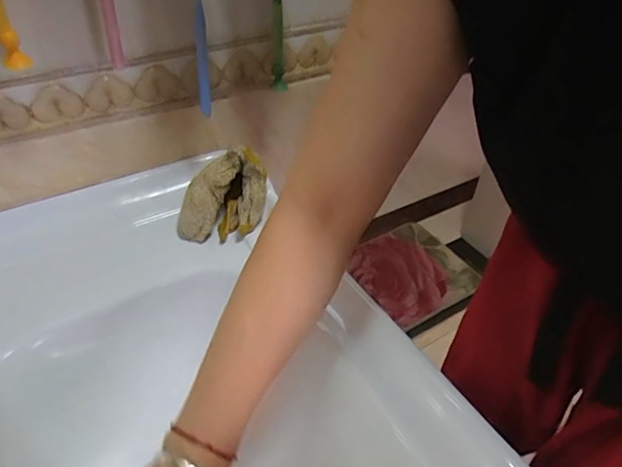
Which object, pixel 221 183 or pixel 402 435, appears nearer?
pixel 402 435

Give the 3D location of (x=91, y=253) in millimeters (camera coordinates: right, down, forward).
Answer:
(-241, 22, 521)

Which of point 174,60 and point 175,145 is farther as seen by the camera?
point 175,145

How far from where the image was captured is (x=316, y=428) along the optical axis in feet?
1.53

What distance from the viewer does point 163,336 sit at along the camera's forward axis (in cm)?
50.2

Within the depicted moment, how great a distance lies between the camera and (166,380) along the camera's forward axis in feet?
1.62

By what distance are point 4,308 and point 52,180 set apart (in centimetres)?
16.5

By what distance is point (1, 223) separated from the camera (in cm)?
52.1

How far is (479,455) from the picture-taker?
441 millimetres

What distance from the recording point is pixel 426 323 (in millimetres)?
1422

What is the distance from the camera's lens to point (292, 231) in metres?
0.36

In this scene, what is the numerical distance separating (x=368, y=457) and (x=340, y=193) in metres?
0.27

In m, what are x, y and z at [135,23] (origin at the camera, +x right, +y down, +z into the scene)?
(-0.179, -0.214, 0.485)

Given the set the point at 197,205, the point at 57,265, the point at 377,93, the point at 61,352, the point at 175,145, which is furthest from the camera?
the point at 175,145

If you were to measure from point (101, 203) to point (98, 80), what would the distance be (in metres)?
0.14

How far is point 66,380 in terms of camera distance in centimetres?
44.9

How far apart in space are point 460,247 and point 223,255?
131.6cm

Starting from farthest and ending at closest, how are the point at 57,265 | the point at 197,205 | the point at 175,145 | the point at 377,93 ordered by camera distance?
the point at 175,145
the point at 197,205
the point at 57,265
the point at 377,93

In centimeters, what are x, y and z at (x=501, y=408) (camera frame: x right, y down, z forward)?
(26.5, 24.5, 66.3)

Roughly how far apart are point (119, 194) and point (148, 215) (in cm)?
4.2

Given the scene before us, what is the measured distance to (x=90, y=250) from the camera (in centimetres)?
52.3

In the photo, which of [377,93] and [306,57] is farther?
[306,57]

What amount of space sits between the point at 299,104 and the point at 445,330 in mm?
959
